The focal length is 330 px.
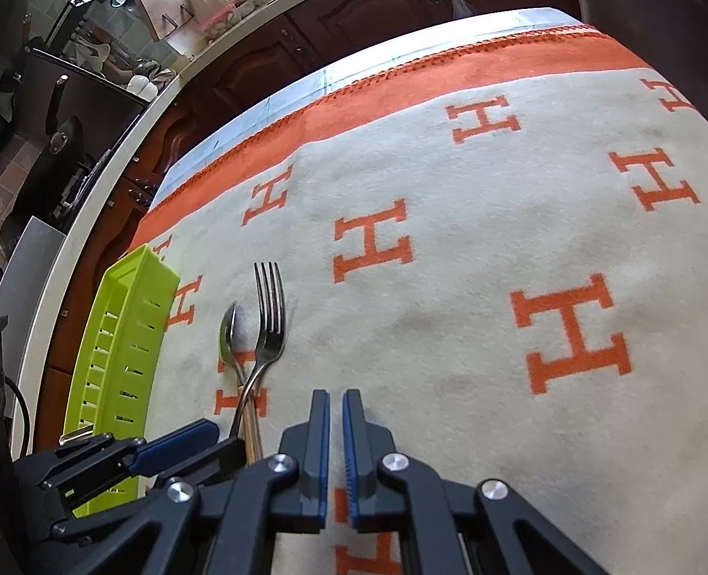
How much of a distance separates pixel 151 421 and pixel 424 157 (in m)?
0.279

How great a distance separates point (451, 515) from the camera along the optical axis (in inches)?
2.22

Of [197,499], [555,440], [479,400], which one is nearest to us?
[197,499]

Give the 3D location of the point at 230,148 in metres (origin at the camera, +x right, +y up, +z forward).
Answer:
(-0.154, 0.181, 0.362)

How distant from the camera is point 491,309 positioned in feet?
0.423

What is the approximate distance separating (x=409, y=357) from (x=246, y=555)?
0.106 m

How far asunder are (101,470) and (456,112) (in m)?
0.304

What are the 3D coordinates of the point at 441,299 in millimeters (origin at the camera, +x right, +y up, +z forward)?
(40, -5, 142)

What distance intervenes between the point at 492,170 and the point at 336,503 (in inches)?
7.31

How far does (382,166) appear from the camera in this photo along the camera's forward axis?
0.201m

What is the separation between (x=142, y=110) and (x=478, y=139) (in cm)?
93.0

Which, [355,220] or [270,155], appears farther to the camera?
[270,155]

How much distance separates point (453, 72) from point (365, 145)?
0.111 m

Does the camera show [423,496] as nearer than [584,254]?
Yes

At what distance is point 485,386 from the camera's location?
116mm

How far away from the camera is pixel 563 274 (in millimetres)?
119

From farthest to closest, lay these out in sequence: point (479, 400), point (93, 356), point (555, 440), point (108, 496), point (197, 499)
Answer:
point (93, 356)
point (108, 496)
point (479, 400)
point (555, 440)
point (197, 499)

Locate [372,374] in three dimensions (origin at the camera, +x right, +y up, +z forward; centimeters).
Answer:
(0.9, -3.9, 14.1)

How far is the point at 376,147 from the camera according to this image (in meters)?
0.214

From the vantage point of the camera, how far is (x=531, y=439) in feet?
0.320

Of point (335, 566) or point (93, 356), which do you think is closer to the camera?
point (335, 566)

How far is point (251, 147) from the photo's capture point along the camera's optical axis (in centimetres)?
31.7

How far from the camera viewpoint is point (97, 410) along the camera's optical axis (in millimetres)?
168
